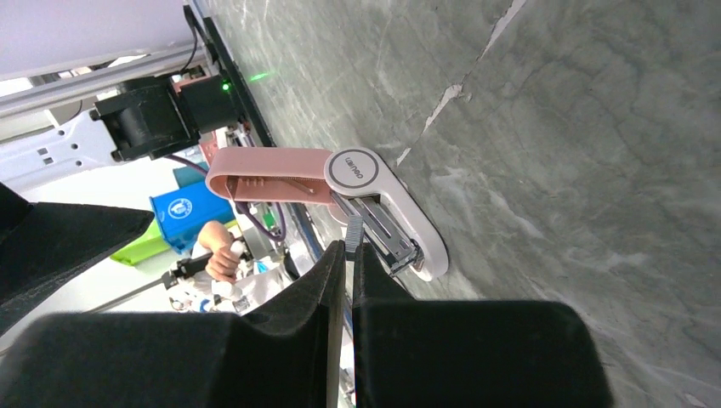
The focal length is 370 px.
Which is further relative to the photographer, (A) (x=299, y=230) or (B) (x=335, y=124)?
(A) (x=299, y=230)

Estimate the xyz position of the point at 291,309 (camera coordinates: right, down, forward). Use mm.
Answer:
(-16, 23, 78)

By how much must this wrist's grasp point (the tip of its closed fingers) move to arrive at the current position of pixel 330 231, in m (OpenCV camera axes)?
(-0.028, 0.008, 0.186)

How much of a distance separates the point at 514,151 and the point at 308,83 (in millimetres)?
154

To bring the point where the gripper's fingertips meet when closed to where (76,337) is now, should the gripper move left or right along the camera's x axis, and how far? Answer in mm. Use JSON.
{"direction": "left", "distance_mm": 20}

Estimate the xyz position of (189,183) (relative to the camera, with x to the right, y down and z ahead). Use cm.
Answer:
(-127.5, -13.7, 263.3)

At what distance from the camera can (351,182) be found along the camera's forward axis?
6.01 inches

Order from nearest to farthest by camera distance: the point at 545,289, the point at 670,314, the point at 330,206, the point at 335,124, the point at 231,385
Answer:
the point at 231,385 → the point at 670,314 → the point at 545,289 → the point at 330,206 → the point at 335,124

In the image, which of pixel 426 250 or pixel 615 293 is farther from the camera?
pixel 426 250

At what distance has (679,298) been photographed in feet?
0.218

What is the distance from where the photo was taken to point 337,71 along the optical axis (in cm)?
16.7

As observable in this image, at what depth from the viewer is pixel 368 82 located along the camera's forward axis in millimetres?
143

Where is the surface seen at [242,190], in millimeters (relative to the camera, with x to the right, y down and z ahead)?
(-58, -5, 171)

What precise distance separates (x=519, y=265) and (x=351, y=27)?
101mm

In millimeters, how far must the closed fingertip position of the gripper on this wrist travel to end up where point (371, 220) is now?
15

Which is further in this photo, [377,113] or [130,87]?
[130,87]

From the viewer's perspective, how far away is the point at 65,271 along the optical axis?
157mm

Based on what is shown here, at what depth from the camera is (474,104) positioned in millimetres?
94

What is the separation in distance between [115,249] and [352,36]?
5.48 inches

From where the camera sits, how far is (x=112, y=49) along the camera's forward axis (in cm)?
67.2

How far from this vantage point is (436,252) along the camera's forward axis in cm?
14.0

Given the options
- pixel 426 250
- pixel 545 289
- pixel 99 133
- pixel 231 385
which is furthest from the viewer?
pixel 99 133

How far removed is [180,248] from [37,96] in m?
2.123

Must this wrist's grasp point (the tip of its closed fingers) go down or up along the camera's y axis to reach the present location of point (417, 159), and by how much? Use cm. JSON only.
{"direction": "up", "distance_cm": 3.4}

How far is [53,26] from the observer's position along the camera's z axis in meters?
0.587

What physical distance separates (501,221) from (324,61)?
11.8cm

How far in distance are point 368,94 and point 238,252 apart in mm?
984
